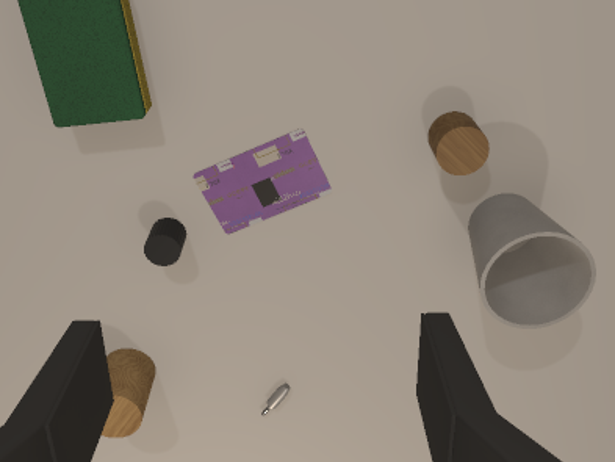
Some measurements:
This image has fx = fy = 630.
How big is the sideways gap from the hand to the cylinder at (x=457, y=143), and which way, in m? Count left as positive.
-0.110
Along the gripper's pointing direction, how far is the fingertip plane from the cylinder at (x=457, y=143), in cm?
26.9
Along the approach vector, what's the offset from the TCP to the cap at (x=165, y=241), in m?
0.275
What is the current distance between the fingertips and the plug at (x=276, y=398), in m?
0.410
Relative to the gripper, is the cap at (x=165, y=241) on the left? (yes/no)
Yes
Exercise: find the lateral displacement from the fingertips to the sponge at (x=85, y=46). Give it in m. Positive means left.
0.122
